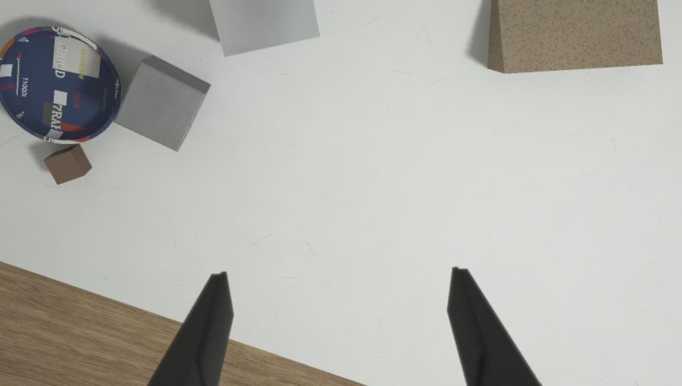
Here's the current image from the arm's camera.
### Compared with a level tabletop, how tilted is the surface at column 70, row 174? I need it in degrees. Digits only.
0

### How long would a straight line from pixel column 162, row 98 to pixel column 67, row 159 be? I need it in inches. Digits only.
3.8

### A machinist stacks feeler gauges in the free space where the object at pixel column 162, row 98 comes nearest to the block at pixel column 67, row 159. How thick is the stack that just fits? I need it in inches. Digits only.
1.9

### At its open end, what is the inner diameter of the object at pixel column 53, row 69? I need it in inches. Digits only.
3.1

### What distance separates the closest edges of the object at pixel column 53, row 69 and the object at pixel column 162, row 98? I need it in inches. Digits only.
0.2

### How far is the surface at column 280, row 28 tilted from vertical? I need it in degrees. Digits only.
90

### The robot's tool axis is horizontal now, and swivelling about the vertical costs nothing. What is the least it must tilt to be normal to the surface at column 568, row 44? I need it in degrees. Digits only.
69

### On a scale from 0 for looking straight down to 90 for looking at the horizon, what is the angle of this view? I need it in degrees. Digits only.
22

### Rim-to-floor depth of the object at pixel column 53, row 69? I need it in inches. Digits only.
0.5

